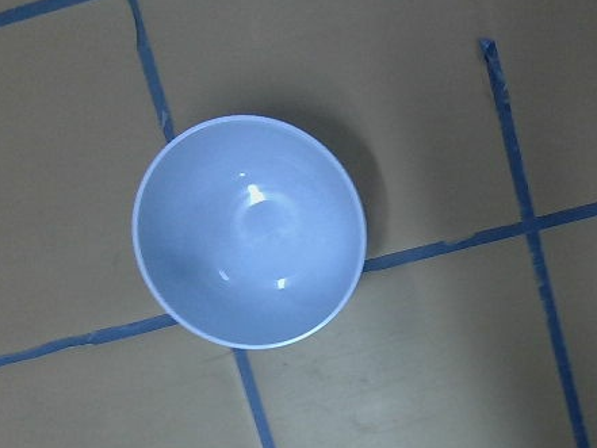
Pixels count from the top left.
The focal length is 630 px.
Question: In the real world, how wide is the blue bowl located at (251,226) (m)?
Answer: 0.151 meters

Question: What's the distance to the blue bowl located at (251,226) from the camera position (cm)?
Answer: 46.3 centimeters

